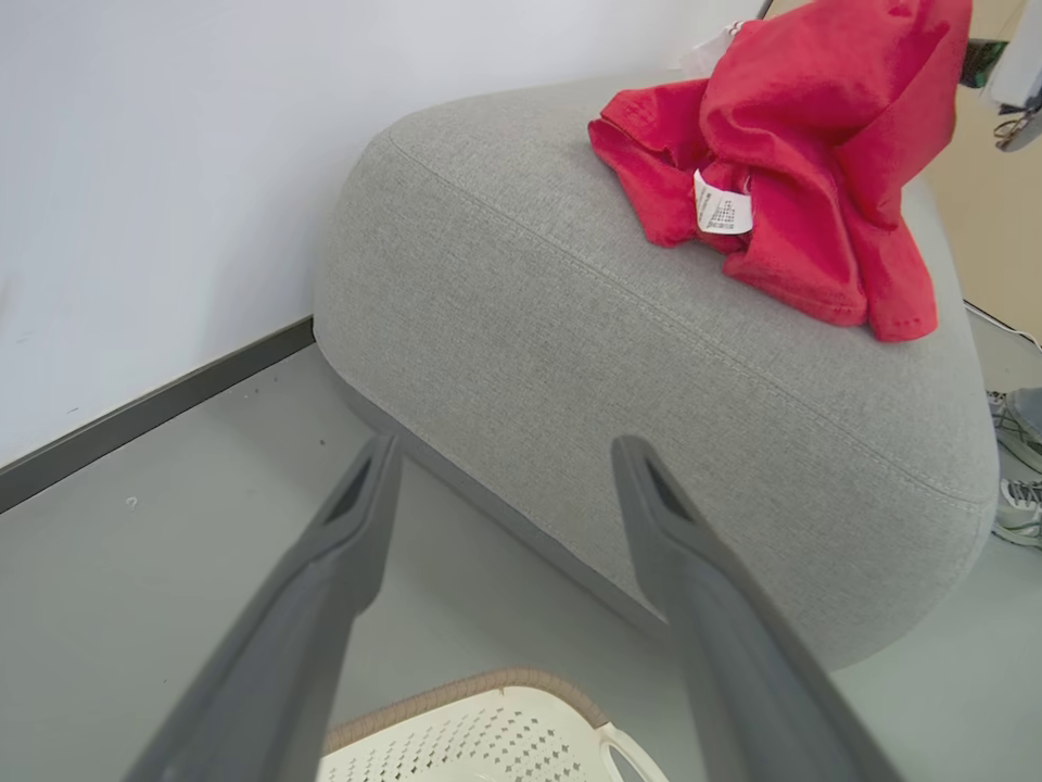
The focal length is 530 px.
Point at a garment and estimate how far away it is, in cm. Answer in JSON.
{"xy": [800, 163], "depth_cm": 29.8}
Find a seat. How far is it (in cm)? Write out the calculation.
Location: (637, 358)
Edge pixels: (327, 224), (997, 488)
Span in the image = √((997 − 327)² + (488 − 224)²) = 720 px
Physical span ≈ 50.4 cm
Distance from the camera = focal length × physical span / span in the image = 530 × 50.4 / 720 = 37.1 cm
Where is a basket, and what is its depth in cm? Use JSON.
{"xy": [474, 739], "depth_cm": 32.8}
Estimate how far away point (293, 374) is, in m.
0.62
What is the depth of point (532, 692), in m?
0.32
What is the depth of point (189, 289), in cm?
46.8
